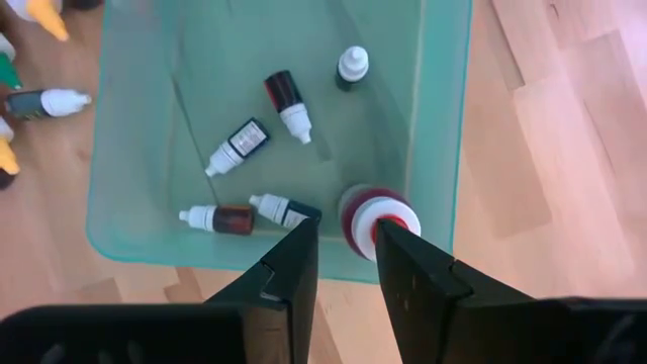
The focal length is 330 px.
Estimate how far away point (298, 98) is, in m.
0.22
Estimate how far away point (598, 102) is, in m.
0.23
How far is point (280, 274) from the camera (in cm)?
6.9
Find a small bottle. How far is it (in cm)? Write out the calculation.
Position in the image: (250, 137)
Edge pixels: (207, 174), (263, 126)
Span in pixels = sqrt((263 - 207)**2 + (174 - 126)**2) = 74 px
Physical span ~ 5.0 cm
Distance = focal length * physical span / span in pixels = 330 * 5.0 / 74 = 22.3 cm
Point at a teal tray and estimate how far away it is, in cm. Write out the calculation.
Position in the image: (192, 55)
Edge pixels: (97, 114), (459, 144)
Span in pixels = sqrt((459 - 97)**2 + (144 - 114)**2) = 363 px
Physical span ~ 25.7 cm
Distance = focal length * physical span / span in pixels = 330 * 25.7 / 363 = 23.4 cm
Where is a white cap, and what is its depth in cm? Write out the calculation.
Position in the image: (354, 60)
Edge pixels: (353, 47), (353, 81)
Span in pixels = 81 - 47 = 34 px
Physical span ~ 2.0 cm
Distance = focal length * physical span / span in pixels = 330 * 2.0 / 34 = 19.4 cm
